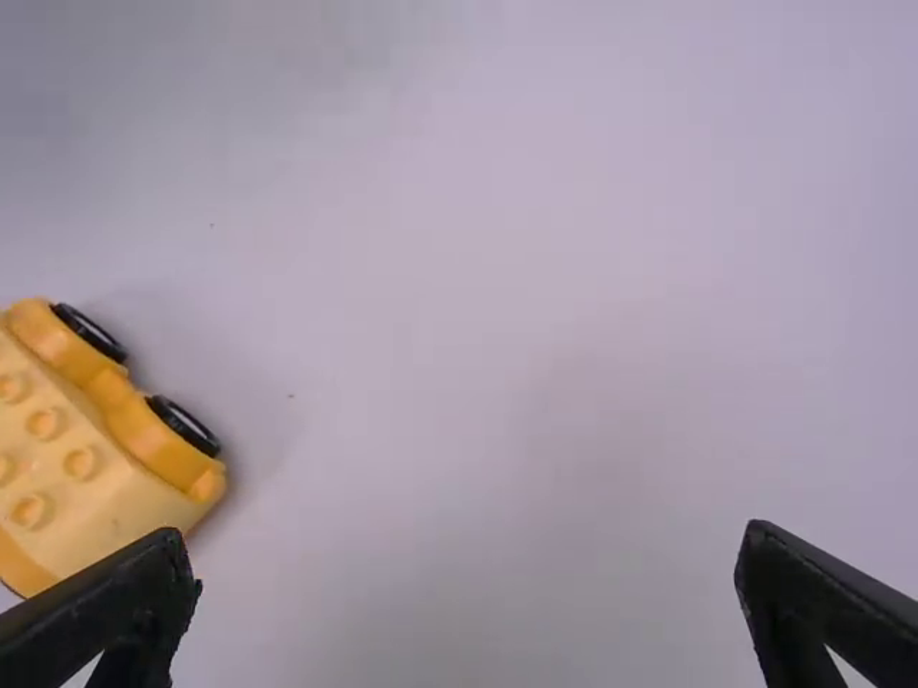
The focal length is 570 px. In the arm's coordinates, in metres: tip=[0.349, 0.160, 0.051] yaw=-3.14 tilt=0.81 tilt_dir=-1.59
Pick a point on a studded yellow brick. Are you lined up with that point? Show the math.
Studded yellow brick: at (106, 462)
Going straight down, the gripper lands at: (460, 558)
Gap right in the picture: about -0.096 m
Gap up in the picture: about 0.024 m
Picture right, in the arm's axes = (cos(yaw), sin(yaw)) = (cos(-3.14), sin(-3.14)) = (-1.000, -0.002)
Picture up, in the arm's axes = (-sin(yaw), cos(yaw)) = (0.002, -1.000)
Move = gap right * picture right + gap up * picture up = -0.096 * (-1.000, -0.002) + 0.024 * (0.002, -1.000) = (0.096, -0.024) m
Goal = tip + move = (0.349, 0.160) + (0.096, -0.024) = (0.445, 0.136) m
Length of the move = sqrt(0.096^2 + (-0.024)^2) = 0.099 m
Lined up (within 0.02 m)? 0.099 >= 0.02, so no
